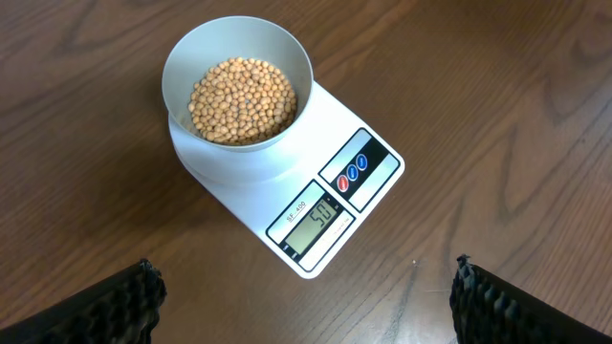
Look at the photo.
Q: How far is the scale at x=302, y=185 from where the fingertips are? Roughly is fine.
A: About 20 cm
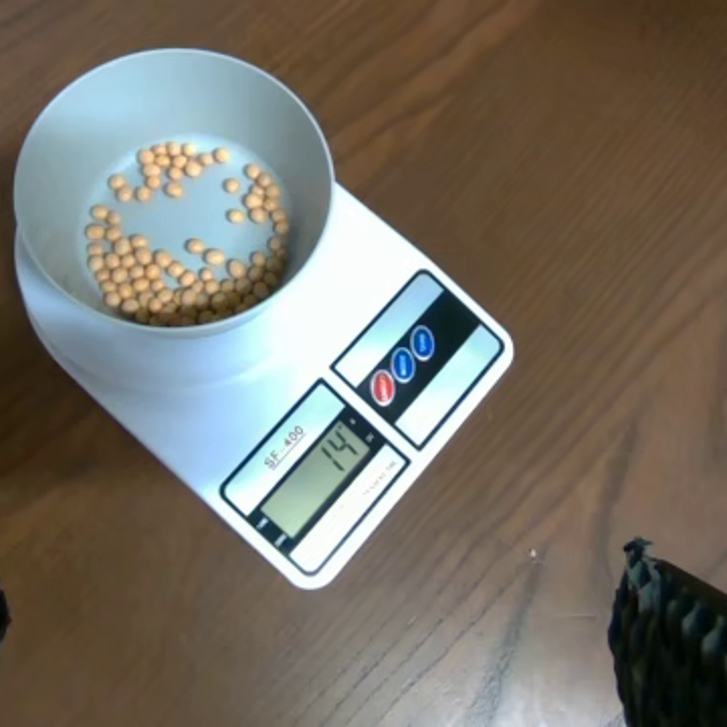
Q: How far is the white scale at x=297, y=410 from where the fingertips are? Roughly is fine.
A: About 20 cm
